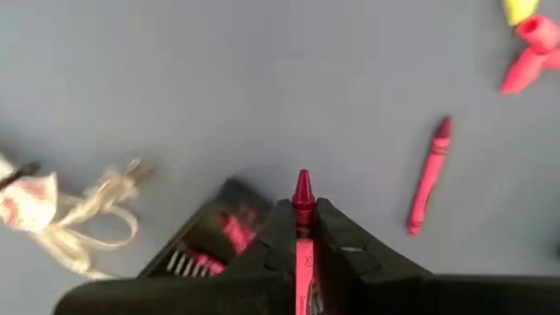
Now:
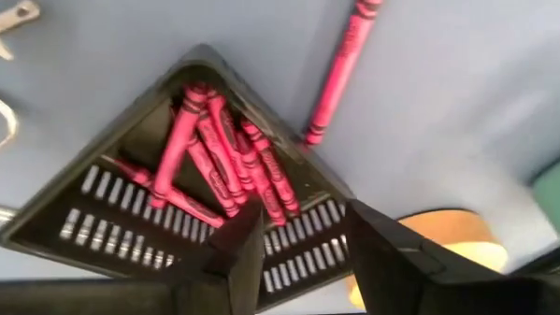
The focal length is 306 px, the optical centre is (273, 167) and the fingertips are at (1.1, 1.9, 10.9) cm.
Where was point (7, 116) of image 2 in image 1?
[132, 223]
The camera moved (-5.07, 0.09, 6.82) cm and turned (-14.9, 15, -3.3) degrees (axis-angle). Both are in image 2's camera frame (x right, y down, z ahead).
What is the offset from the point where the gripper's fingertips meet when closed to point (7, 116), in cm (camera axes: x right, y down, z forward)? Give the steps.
Same point in image 1: (132, 223)
Lens distortion: small, but the parallax is too slight for a reliable depth
Depth: about 13.3 cm
Right of the camera: about -11.7 cm
Down from the camera: about -2.3 cm
Offset = (right, down, depth) - fingertips = (-11.7, -2.3, 13.3) - (1.1, 1.9, 10.9) = (-12.8, -4.2, 2.4) cm
Would closing now pinch that exact spot? no
